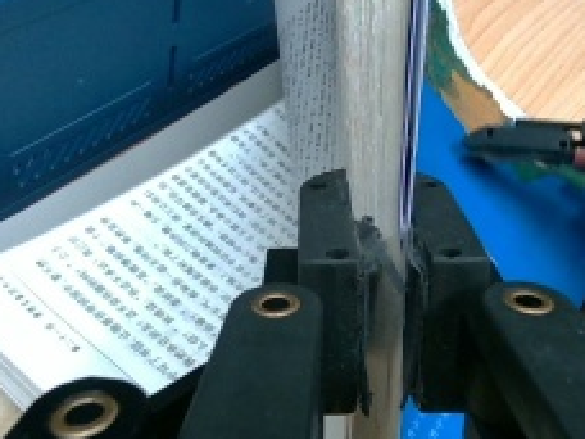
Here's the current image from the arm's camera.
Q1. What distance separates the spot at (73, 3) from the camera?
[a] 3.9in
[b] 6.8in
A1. b

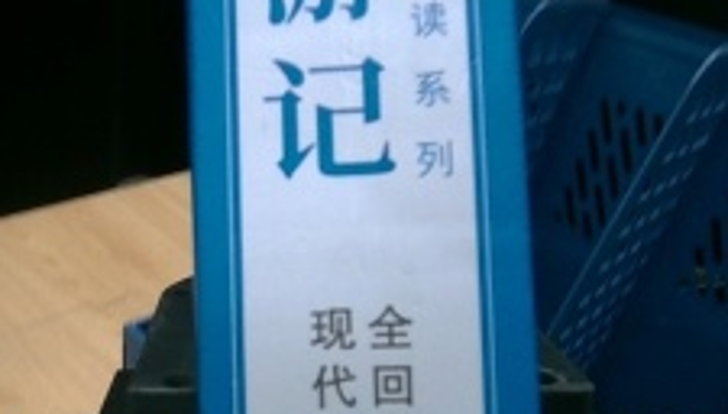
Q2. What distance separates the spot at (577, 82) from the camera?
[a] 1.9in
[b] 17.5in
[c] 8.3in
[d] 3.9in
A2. b

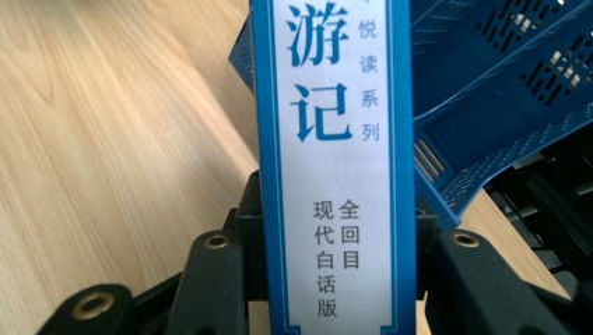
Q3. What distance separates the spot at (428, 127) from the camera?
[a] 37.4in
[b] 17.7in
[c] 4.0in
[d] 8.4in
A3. b

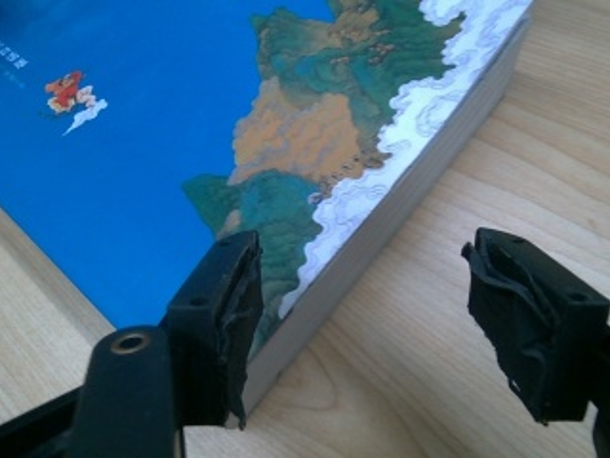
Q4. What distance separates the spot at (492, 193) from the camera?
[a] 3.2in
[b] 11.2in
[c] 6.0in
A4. c

